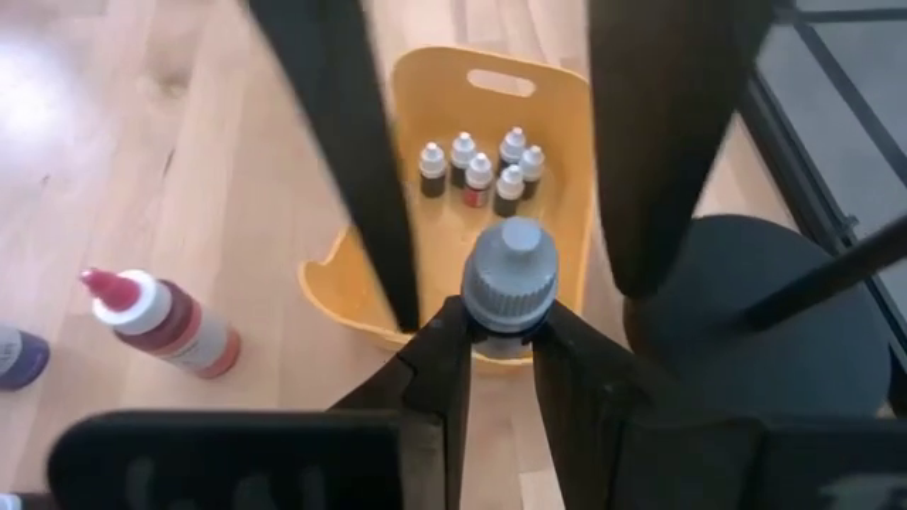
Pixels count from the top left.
1. Which is the more faraway one, the small grey-capped food coloring bottle or the yellow-orange rectangular plastic tray?
yellow-orange rectangular plastic tray
2. I need the width of the small grey-capped food coloring bottle. Measure in centimeters. Just the number.
1.8
